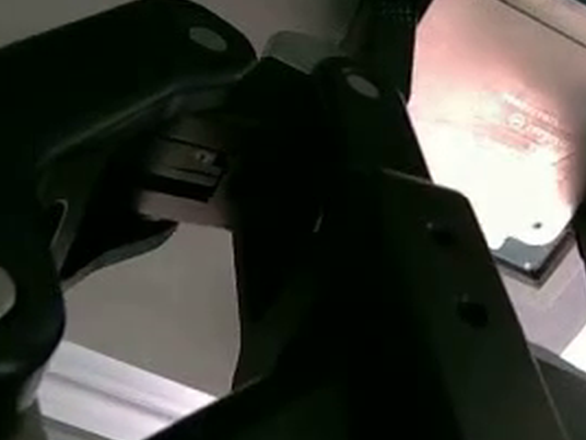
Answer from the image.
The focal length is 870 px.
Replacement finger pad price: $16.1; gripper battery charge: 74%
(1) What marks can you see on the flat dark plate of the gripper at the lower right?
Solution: Two dark round holes
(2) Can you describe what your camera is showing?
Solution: Black gripper linkages fill much of the view in front of a grey surface, with a brightly lit pale area at the upper right and a light strip at the lower left.
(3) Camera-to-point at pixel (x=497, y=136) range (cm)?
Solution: Approx. 14.5 centimetres
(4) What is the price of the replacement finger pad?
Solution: $16.1
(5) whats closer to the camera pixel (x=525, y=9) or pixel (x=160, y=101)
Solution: Pixel (x=160, y=101)
